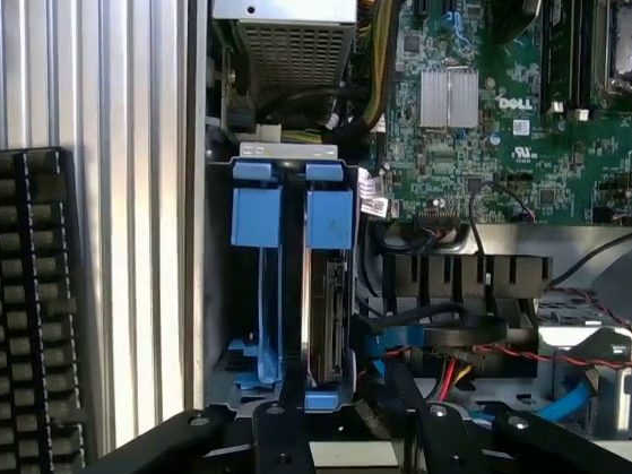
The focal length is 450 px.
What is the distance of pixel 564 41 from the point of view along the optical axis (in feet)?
1.053

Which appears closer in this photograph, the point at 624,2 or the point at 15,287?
the point at 15,287

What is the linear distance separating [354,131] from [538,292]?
150 millimetres

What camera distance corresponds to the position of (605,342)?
0.219 m

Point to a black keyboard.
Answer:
(9, 327)

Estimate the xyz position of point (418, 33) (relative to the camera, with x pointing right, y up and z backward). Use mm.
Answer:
(79, 156, -341)

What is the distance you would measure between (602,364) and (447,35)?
0.256 metres

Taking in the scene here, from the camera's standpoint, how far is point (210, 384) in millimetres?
229

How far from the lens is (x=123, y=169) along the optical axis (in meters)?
0.359

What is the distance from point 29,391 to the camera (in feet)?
1.058

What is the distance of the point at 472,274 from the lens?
0.891ft

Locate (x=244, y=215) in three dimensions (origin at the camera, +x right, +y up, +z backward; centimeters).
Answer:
(-3.2, 1.0, -20.3)

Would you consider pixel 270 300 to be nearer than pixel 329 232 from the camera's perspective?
No

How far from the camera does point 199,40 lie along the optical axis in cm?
18.7

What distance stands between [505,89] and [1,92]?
0.399 meters

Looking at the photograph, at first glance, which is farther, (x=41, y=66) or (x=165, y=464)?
(x=41, y=66)

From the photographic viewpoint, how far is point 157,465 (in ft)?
0.274

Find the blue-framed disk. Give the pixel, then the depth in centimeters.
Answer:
(327,303), 21.2 centimeters

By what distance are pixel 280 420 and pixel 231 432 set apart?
12mm
